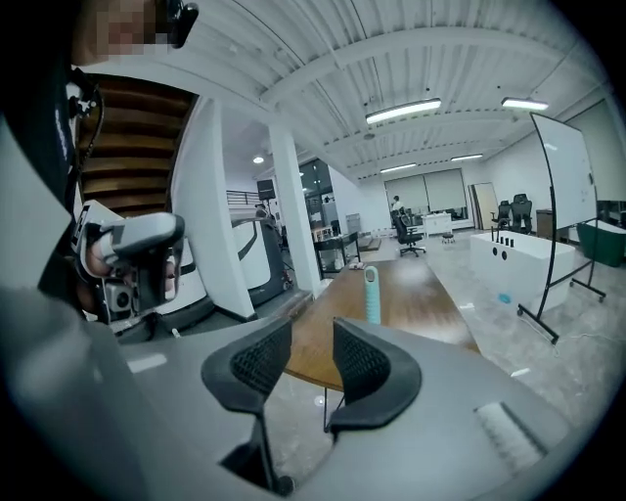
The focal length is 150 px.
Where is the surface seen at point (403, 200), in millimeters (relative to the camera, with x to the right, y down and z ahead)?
(3287, -1567, 4799)

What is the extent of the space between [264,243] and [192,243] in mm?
937

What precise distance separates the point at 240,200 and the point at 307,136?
15.410 feet

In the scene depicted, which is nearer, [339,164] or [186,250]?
[186,250]

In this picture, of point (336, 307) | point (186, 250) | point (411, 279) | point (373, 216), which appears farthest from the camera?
point (373, 216)

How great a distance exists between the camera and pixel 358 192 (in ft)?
17.972

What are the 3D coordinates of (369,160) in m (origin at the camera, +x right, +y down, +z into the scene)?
(1.765, -2.600, 4.167)

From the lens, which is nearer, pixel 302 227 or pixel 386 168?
pixel 302 227

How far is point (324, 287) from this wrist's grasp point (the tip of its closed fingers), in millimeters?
1808

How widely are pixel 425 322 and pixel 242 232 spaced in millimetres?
1703

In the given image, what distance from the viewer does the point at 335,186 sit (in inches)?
230.34

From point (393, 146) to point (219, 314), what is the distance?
5.029m

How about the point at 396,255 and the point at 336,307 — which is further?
the point at 396,255

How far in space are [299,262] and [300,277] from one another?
0.651 ft

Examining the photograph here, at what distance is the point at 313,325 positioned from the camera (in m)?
0.494

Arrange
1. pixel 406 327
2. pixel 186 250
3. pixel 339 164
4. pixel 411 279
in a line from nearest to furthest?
1. pixel 406 327
2. pixel 411 279
3. pixel 186 250
4. pixel 339 164

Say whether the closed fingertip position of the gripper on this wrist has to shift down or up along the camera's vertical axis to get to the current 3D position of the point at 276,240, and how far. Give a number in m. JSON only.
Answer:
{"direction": "up", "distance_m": 0.090}

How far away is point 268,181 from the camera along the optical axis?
2.359 m

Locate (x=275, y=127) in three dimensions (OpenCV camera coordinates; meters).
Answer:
(-0.519, -1.567, 1.673)

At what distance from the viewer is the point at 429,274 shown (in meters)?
0.642

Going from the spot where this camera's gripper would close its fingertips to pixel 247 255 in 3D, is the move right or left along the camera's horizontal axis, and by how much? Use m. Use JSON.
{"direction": "left", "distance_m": 0.730}

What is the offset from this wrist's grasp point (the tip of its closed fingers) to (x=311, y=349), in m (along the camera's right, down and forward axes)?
(0.001, 0.259, 0.269)

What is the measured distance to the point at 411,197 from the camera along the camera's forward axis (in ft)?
15.148

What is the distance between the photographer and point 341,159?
12.503 ft

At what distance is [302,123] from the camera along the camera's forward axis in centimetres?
211.7

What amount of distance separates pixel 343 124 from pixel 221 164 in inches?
92.13

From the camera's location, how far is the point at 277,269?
1862mm
